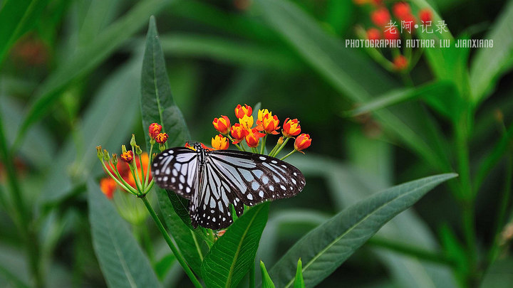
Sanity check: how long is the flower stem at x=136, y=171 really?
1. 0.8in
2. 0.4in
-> 1.
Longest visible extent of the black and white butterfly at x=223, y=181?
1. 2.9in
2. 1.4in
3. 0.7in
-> 1.
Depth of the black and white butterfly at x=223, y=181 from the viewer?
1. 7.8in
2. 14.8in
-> 2.
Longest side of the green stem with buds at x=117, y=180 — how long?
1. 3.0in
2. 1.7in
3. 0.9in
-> 3.
